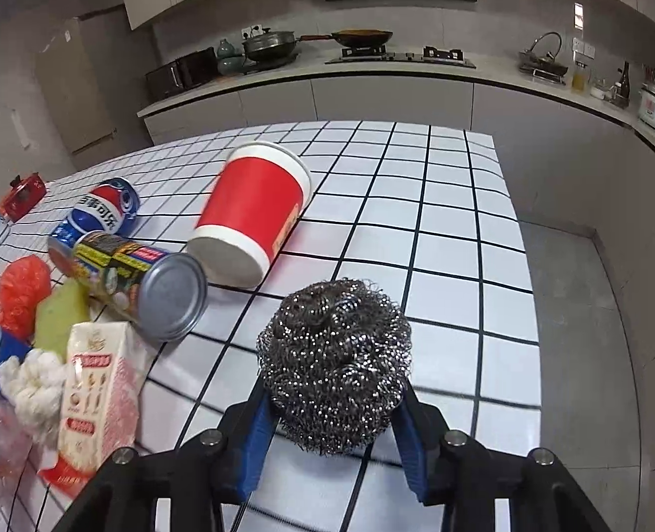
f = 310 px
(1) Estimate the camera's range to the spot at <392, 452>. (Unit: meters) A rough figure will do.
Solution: about 0.11 meters
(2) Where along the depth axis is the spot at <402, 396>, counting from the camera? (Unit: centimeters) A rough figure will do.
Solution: about 9 centimeters
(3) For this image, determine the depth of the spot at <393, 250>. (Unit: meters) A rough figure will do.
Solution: about 0.20 meters
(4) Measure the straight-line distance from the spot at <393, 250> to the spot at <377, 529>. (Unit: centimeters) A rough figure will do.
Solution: about 16 centimeters
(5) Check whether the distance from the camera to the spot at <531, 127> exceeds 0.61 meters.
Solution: yes
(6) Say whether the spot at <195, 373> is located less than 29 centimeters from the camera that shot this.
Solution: yes
